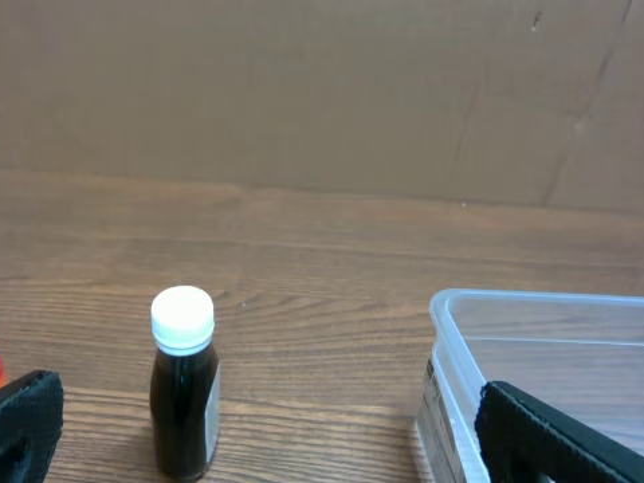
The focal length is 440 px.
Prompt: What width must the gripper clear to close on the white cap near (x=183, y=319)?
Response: My estimate is 2.8 cm.

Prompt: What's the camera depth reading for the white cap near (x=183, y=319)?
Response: It's roughly 19.8 cm from the lens.

